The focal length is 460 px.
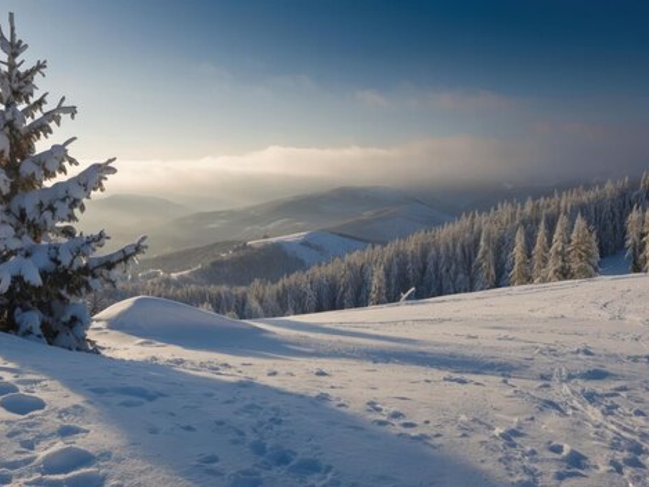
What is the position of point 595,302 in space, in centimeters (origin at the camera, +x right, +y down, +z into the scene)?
(1261, 273, 2081)

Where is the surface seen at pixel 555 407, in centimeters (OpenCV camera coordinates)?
(361, 256, 703)

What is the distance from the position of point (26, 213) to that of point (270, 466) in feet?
30.6

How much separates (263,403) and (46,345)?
5.84 meters

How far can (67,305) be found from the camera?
11258 mm

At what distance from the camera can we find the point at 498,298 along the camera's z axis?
27.0 meters

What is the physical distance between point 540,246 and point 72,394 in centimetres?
6600

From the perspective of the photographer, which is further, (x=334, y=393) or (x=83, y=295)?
(x=83, y=295)

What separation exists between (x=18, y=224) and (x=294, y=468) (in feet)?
31.7

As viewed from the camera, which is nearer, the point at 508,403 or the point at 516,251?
the point at 508,403

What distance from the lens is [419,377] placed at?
891cm

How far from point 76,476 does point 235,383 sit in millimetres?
3642

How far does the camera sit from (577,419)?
21.3 feet

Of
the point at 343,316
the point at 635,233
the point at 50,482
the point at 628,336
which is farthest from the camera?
the point at 635,233

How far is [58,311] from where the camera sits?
36.7ft

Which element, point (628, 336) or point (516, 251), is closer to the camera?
point (628, 336)

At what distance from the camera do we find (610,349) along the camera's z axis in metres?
11.2

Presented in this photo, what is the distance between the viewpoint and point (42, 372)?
6899 millimetres

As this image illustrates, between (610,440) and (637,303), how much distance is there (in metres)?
17.1

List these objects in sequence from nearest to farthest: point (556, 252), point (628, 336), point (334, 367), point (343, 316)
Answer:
point (334, 367) < point (628, 336) < point (343, 316) < point (556, 252)

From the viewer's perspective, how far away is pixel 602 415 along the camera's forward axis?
22.0 ft

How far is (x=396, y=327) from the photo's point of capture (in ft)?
57.7

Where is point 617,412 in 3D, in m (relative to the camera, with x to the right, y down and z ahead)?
(4.50, 2.60, 6.85)
